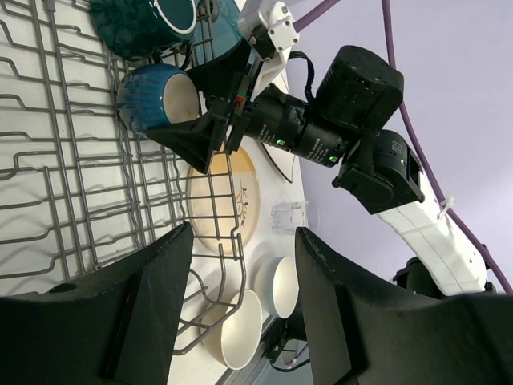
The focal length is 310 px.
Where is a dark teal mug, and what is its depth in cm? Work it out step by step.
Pixel: (136, 28)
Edges: (96, 30), (193, 30)
Span in the image = 193 − 96 = 97 px
Physical span ≈ 11.0 cm
Depth = focal length × physical span / span in the image = 310 × 11.0 / 97 = 35.2 cm
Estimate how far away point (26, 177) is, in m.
0.293
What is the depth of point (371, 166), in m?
0.304
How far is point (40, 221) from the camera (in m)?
0.302
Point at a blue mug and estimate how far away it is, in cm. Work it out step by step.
Pixel: (157, 95)
Edges: (118, 109), (193, 84)
Span in the image = √((193 − 118)² + (109 − 84)²) = 79 px
Physical span ≈ 9.1 cm
Depth = focal length × physical span / span in the image = 310 × 9.1 / 79 = 35.7 cm
